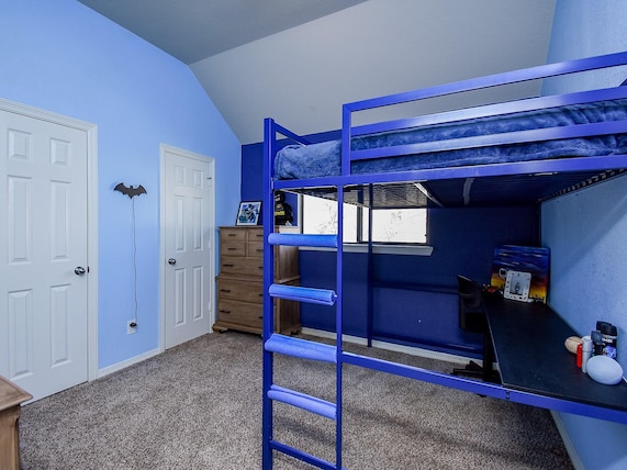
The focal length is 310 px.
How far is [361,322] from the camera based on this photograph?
3.50 meters

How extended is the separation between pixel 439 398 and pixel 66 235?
3145mm

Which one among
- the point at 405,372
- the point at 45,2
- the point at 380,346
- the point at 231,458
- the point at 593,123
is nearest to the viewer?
the point at 593,123

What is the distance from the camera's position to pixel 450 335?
3099mm

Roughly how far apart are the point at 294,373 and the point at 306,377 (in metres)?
0.12

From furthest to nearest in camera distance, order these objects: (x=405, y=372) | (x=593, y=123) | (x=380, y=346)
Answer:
1. (x=380, y=346)
2. (x=405, y=372)
3. (x=593, y=123)

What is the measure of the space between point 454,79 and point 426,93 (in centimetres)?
198

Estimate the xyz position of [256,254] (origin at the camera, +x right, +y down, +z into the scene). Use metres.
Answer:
(-0.67, 0.22, 3.56)

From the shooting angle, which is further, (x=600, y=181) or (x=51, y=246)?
(x=51, y=246)

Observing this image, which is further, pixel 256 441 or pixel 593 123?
pixel 256 441

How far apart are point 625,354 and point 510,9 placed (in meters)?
2.35

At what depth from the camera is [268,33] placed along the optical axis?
9.47ft

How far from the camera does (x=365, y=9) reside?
8.29 feet

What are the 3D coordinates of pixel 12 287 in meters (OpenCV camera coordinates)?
(-2.07, 0.36, 2.04)

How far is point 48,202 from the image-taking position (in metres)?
2.22

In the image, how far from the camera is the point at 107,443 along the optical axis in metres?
1.76

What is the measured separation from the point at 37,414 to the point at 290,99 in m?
3.47

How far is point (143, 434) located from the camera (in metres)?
1.86

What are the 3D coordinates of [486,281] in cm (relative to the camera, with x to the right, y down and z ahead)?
(162, 44, 299)

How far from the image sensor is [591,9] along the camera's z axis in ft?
5.21

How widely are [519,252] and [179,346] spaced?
336cm

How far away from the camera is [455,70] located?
276 centimetres

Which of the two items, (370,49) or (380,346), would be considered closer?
(370,49)
